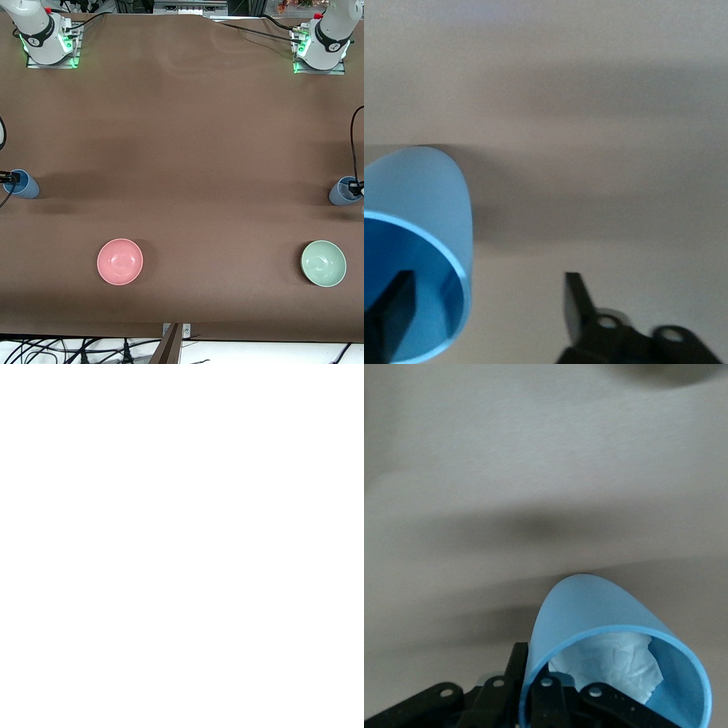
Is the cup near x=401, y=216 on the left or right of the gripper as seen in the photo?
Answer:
Aligning the TCP with the cup near x=401, y=216 requires a shift to the left.
